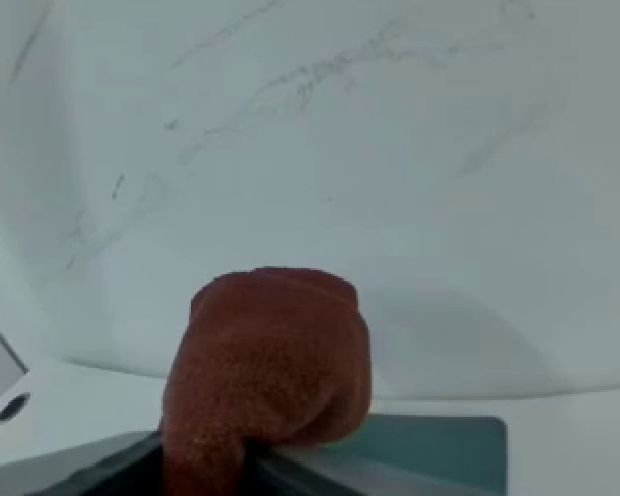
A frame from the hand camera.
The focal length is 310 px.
Q1. Is the point at (210, 446) in front of the cloth at (267, 350), as seen from the camera? True or false?
A1. True.

Q2. What distance separates the point at (192, 202) from the camera?
A2. 169 millimetres.

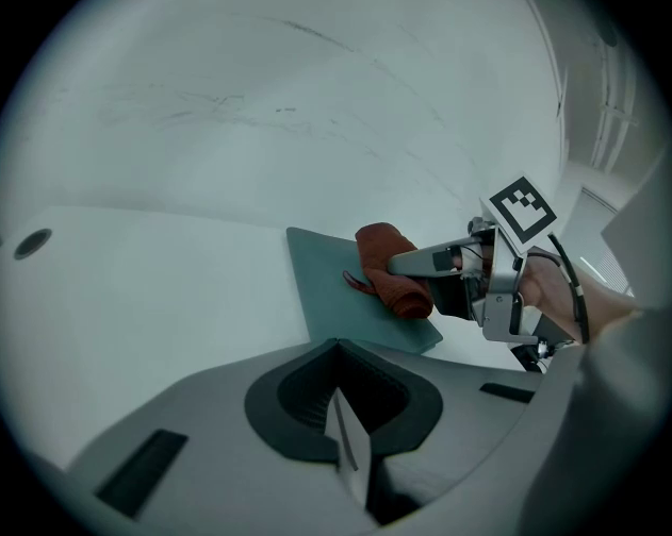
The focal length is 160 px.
Q3. Is the point at (407, 227) in front of the notebook at (341, 304), as seen from the camera? True or false?
A3. False.

Q4. What distance separates the point at (203, 212) from the camera?
A4. 201 millimetres.

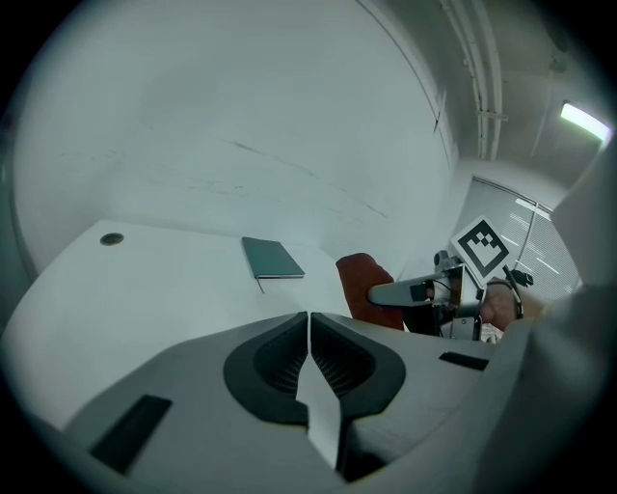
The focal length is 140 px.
Q5. Is the notebook at (272, 260) in front of the point at (334, 240), as seen from the camera? True or false?
A5. True.

Q6. What distance separates the point at (185, 328) from the camera?
A6. 166 millimetres.

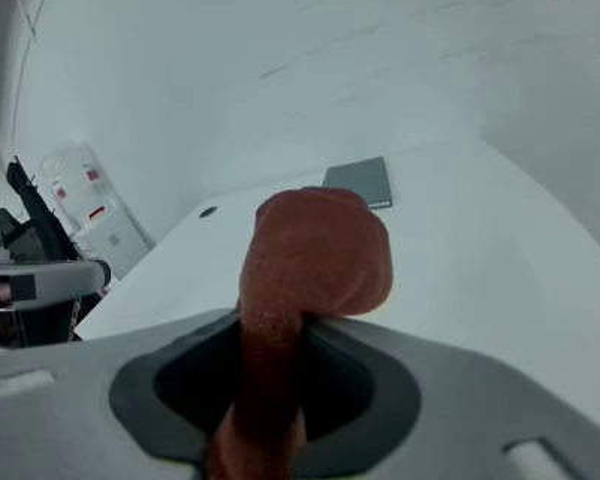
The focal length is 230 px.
Q7. Is the cloth at (314, 248) in front of the point at (92, 27), as seen from the camera? True or false?
A7. True.

Q8. What distance separates the point at (133, 310) from the camera?
A8. 393 millimetres.

